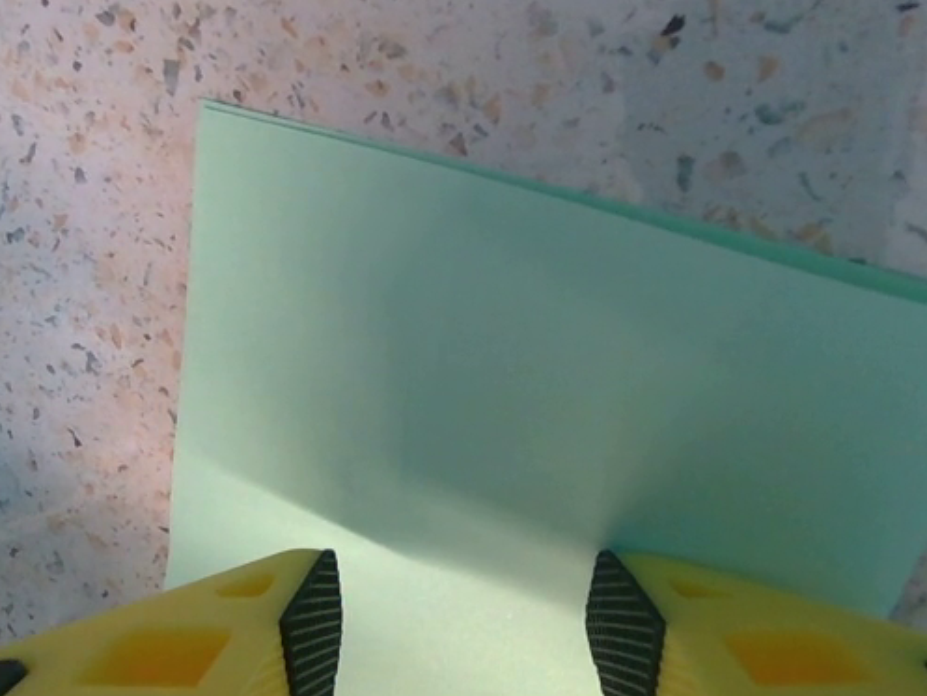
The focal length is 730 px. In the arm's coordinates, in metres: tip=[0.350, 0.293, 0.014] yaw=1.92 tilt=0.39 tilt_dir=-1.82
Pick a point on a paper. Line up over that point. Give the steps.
Paper: at (463, 379)
Where the gripper would land: (483, 561)
Error right in the image ~ -0.002 m
Error up in the image ~ 0.026 m
Image right, in the arm's axes = (cos(yaw), sin(yaw)) = (cos(1.92), sin(1.92)) = (-0.342, 0.940)
Image up, in the arm's axes = (-sin(yaw), cos(yaw)) = (-0.940, -0.342)
Move = error right * image right + error up * image up = -0.002 * (-0.342, 0.940) + 0.026 * (-0.940, -0.342) = (-0.024, -0.011) m
Goal = tip + move = (0.350, 0.293) + (-0.024, -0.011) = (0.326, 0.282) m
Distance to move = sqrt((-0.024)**2 + (-0.011)**2) = 0.026 m
Lined up to begin with (within 0.02 m)? 0.026 >= 0.02, so no
